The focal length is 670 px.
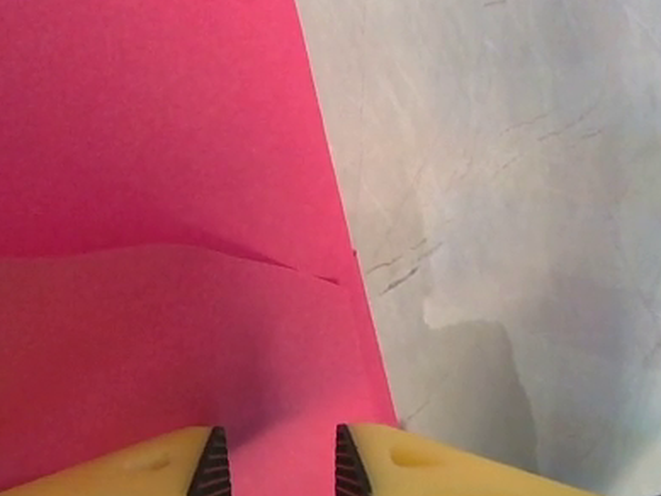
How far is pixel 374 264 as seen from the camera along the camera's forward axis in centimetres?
11.4

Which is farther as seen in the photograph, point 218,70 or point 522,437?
point 522,437

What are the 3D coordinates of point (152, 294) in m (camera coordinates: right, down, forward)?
(-0.023, 0.006, 0.083)

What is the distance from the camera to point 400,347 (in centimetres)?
12.3

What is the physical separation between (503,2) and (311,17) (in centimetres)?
5.1

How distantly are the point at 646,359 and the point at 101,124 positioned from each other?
0.182 meters

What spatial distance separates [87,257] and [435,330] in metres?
0.073

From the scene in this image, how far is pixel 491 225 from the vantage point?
137 mm

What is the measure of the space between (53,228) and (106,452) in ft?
0.096

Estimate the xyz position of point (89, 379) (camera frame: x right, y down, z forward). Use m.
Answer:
(-0.029, 0.016, 0.079)

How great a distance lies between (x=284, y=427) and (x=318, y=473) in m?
0.012

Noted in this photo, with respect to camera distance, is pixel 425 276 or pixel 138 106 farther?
pixel 425 276

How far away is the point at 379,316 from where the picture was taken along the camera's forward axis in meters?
0.117

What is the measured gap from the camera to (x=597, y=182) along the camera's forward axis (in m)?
0.167

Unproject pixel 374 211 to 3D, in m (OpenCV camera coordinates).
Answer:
(0.007, -0.006, 0.112)

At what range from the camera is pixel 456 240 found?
130mm

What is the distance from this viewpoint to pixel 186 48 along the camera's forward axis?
0.264 feet

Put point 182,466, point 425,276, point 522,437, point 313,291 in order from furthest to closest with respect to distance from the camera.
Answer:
point 522,437, point 425,276, point 313,291, point 182,466

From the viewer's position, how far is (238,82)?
87 mm

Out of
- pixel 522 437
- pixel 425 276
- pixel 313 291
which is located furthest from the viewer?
pixel 522 437

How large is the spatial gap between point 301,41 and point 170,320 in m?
0.043

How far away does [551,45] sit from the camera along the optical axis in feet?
0.470

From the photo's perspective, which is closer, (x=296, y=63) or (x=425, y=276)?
(x=296, y=63)
